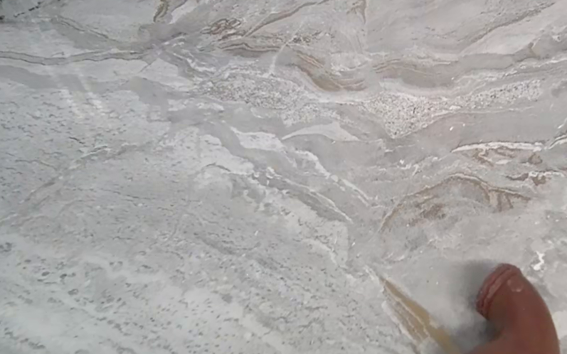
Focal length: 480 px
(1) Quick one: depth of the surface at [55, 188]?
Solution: Roughly 26.6 centimeters from the viewpoint.
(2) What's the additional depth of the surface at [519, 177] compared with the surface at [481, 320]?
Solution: Roughly 4.0 centimeters.
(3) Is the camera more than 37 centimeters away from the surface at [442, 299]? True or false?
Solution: false
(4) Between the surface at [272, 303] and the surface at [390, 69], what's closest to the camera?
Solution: The surface at [272, 303], I think.
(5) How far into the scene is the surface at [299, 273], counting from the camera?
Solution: The surface at [299, 273] sits about 19.5 centimeters away.
